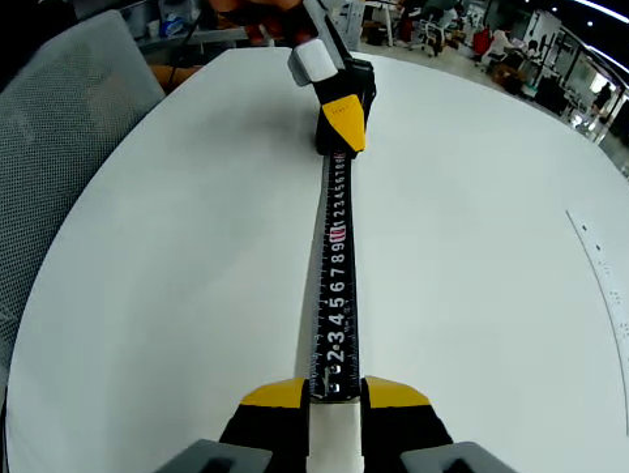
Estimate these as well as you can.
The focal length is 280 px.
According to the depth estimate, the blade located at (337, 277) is 0.158 metres from the camera.
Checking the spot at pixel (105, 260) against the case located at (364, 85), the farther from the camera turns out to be the case located at (364, 85).
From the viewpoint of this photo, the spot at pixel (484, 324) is 0.158 metres away.
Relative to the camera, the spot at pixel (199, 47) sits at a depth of 1.776 metres.
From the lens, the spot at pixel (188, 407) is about 0.120 metres away.
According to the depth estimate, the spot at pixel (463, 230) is 0.210 metres from the camera.
